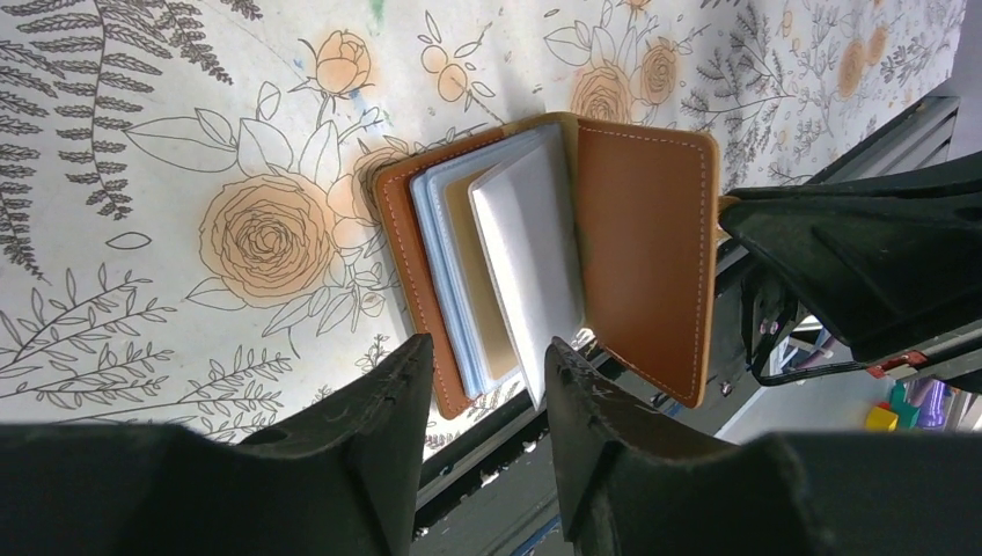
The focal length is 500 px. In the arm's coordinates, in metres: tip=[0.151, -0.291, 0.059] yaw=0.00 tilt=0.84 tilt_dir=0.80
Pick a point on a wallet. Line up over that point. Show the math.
Wallet: at (643, 170)
Where the gripper would land: (419, 308)
Error right in the picture ≈ 0.059 m
Error up in the picture ≈ 0.049 m
Picture right, in the arm's axes = (cos(yaw), sin(yaw)) = (cos(0.00), sin(0.00)) = (1.000, 0.000)
Picture up, in the arm's axes = (-sin(yaw), cos(yaw)) = (0.000, 1.000)
Move = error right × picture right + error up × picture up = 0.059 × (1.000, 0.000) + 0.049 × (0.000, 1.000) = (0.059, 0.049) m
Goal = tip + move = (0.151, -0.291) + (0.059, 0.049) = (0.210, -0.242) m
Length of the move = √(0.059² + 0.049²) = 0.077 m
Lined up already (within 0.02 m)? 0.077 ≥ 0.02, so no
